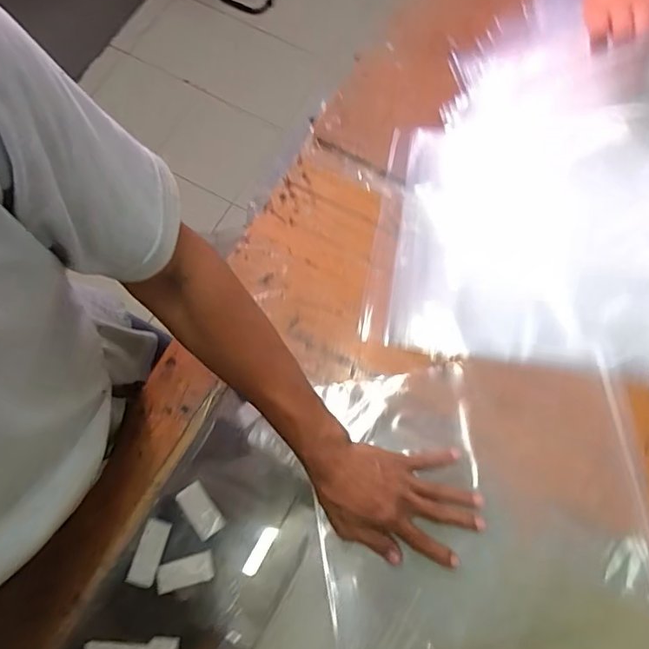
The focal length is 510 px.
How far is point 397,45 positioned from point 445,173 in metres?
0.194

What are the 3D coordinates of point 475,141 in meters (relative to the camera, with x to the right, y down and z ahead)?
(0.190, -0.230, 0.650)

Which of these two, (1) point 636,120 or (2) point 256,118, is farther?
(2) point 256,118

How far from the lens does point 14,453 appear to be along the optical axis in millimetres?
336

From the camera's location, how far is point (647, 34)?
0.546 metres

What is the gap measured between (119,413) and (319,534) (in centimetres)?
25.3

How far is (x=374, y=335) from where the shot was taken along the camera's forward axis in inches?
23.23

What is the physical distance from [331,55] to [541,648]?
1589 mm

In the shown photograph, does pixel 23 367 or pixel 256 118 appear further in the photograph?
pixel 256 118

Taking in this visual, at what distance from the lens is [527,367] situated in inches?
22.70

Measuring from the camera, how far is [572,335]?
601mm

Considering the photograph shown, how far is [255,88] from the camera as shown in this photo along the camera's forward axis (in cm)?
158.9

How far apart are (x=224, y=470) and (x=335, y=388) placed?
150 millimetres

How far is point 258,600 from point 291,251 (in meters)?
0.389

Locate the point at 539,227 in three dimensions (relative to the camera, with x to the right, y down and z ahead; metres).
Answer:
(0.264, -0.119, 0.627)

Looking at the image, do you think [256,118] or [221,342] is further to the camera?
[256,118]

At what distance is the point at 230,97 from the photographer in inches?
62.50

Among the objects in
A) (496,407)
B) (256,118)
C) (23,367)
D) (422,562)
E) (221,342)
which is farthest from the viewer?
(256,118)

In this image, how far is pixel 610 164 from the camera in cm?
62.0

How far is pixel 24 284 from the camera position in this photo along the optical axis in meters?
0.297

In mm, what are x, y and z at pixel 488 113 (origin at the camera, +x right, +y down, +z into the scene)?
(205, -262, 645)

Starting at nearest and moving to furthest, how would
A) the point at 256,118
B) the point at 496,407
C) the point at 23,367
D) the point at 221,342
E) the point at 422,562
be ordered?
the point at 23,367 < the point at 221,342 < the point at 422,562 < the point at 496,407 < the point at 256,118

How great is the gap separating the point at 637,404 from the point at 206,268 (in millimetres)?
486
